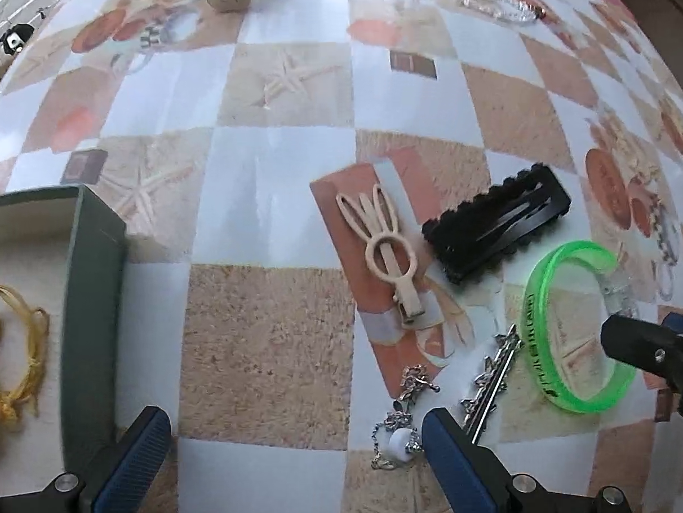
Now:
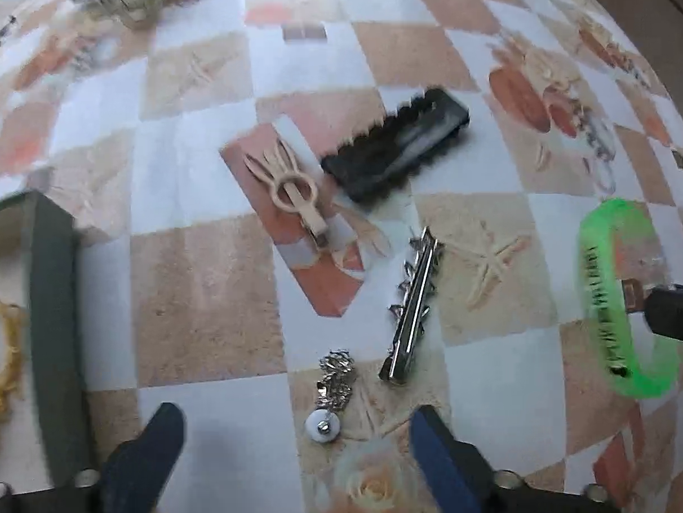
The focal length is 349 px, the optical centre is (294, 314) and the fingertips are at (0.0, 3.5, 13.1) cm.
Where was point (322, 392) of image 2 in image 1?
[375, 473]
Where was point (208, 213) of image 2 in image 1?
[287, 257]
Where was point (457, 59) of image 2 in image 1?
[559, 131]
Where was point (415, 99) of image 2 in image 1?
[521, 173]
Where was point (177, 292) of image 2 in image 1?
[239, 341]
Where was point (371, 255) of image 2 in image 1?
[454, 342]
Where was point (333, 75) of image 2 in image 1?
[441, 122]
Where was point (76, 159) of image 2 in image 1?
[134, 149]
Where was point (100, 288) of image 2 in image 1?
[149, 315]
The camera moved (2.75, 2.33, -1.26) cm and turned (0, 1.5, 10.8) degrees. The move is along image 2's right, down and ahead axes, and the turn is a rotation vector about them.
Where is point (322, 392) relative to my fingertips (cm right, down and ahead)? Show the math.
Same point in image 1: (375, 473)
Lens distortion: too large to triangulate
Depth: about 13.1 cm
Right of the camera = (x - centre x) * depth / focal length = (322 - 294) * 13.1 / 349 = 1.1 cm
Down from the camera = (y - centre y) * depth / focal length = (392 - 314) * 13.1 / 349 = 2.9 cm
Offset = (right, down, depth) - fingertips = (1.1, 2.9, 13.1) - (0.0, 3.5, 13.1) = (1.1, -0.6, 0.0) cm
If I closed now, would that point be between the fingertips? yes
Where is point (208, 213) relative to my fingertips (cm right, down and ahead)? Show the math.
Same point in image 1: (287, 257)
Lens distortion: too large to triangulate
Depth: about 14.3 cm
Right of the camera: about -3.7 cm
Down from the camera: about -4.4 cm
Offset = (right, down, depth) - fingertips = (-3.7, -4.4, 14.3) - (0.0, 3.5, 13.1) = (-3.7, -7.9, 1.2) cm
If I closed now, would that point be between the fingertips? no
